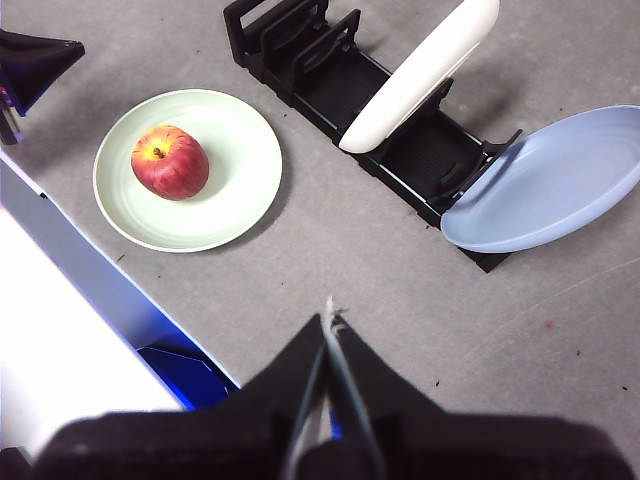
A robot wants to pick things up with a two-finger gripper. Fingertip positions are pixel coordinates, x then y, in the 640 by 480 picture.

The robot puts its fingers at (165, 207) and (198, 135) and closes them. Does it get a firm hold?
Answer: Yes

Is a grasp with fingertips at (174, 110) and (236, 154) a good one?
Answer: No

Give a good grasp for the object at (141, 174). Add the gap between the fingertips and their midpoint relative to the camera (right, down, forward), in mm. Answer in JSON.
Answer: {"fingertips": [[131, 185], [211, 147]], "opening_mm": 90, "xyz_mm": [-163, -76, 473]}

